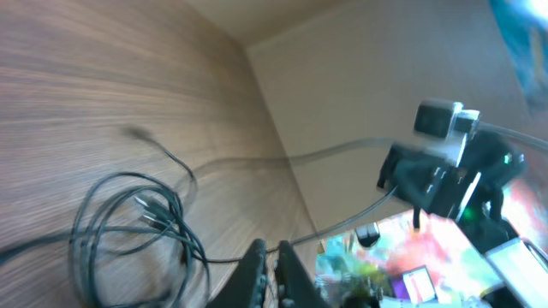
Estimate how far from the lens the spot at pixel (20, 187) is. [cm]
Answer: approx. 19.1 cm
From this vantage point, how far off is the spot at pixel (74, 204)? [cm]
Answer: approx. 22.2 cm
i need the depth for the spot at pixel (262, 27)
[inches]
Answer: approx. 35.4 in
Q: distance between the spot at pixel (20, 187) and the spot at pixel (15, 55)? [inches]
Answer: approx. 4.4 in
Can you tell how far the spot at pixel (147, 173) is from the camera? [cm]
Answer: approx. 31.4 cm
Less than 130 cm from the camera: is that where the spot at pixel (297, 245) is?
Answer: yes
